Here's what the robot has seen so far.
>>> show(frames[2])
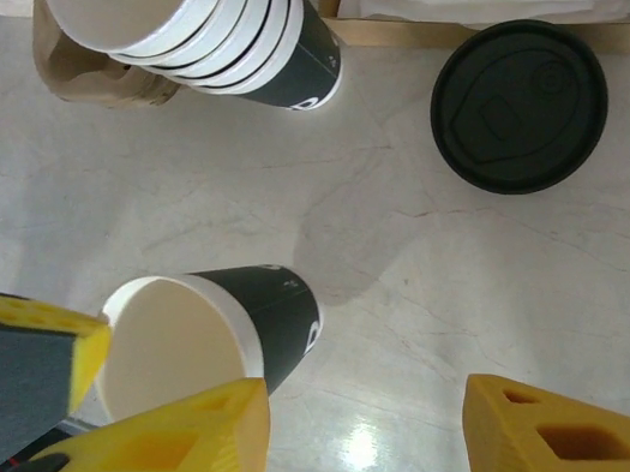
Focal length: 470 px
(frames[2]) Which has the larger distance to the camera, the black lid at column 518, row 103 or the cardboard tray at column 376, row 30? cardboard tray
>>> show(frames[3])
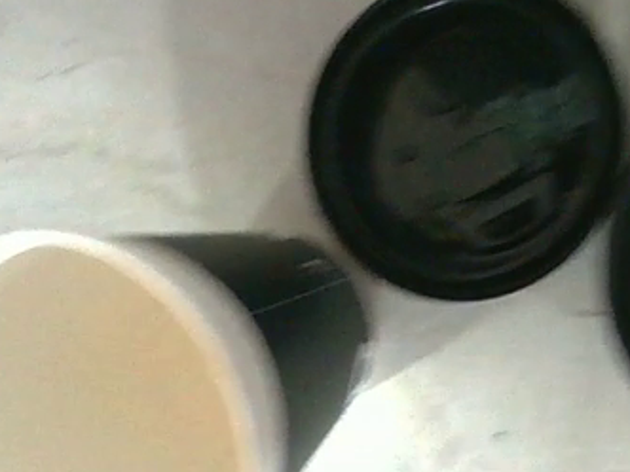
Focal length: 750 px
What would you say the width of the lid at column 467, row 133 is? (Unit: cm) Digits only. 8.9
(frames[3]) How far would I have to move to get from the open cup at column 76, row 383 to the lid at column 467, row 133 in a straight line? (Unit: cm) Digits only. 12.6
